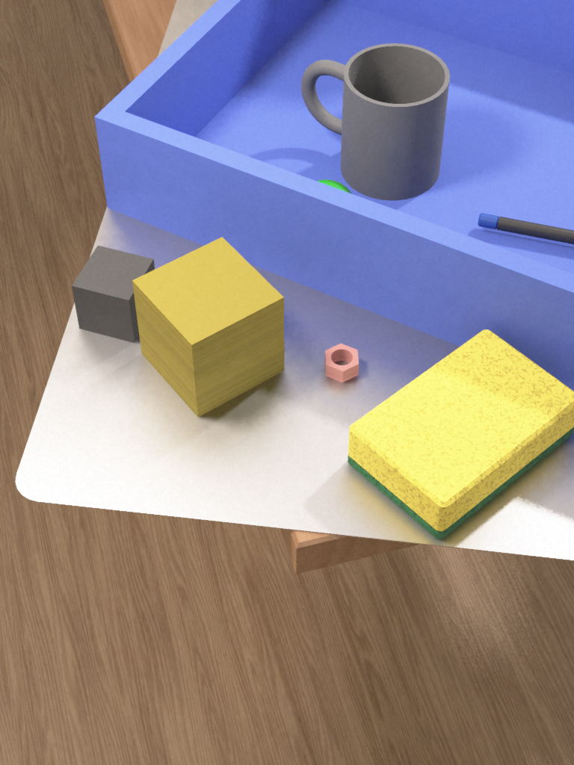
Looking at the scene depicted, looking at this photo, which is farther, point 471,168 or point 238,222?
point 471,168

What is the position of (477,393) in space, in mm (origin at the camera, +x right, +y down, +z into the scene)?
(105, 6, 721)

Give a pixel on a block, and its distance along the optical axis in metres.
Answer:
[210,325], 0.714 metres

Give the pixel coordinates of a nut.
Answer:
(344, 355)

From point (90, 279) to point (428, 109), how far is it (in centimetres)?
23.8

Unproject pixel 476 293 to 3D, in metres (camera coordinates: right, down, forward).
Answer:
(0.109, -0.051, 0.749)

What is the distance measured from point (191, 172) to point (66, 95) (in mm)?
1392

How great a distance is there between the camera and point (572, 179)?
88.3cm

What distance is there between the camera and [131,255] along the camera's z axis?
78.6 centimetres

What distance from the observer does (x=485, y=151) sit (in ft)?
2.961

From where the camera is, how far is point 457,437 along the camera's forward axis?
0.700m

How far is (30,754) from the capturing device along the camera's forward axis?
4.506 ft

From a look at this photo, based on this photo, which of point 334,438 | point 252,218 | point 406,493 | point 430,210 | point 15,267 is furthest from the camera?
point 15,267

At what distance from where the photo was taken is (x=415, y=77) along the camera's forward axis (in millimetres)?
868

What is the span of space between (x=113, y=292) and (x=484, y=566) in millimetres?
870

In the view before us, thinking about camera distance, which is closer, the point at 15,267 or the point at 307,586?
the point at 307,586

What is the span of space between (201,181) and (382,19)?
0.286 meters

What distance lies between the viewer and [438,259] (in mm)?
746

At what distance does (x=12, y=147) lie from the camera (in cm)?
203.2
